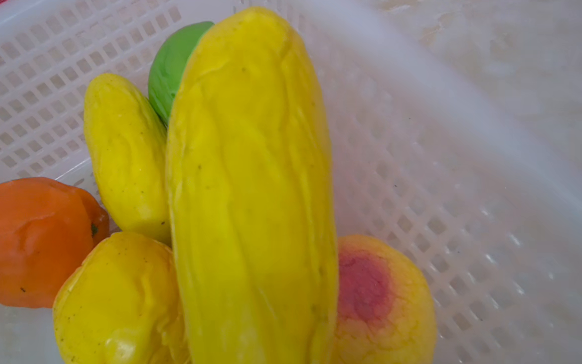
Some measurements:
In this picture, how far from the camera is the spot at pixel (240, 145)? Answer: 6.2 cm
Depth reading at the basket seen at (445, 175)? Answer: 13.0 cm
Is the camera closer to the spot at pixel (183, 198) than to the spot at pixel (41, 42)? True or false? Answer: true
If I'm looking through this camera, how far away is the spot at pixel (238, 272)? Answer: 5.9 cm
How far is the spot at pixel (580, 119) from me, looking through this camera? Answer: 23.4 cm
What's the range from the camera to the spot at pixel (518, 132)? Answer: 11.5 cm
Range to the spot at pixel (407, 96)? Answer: 13.1 cm
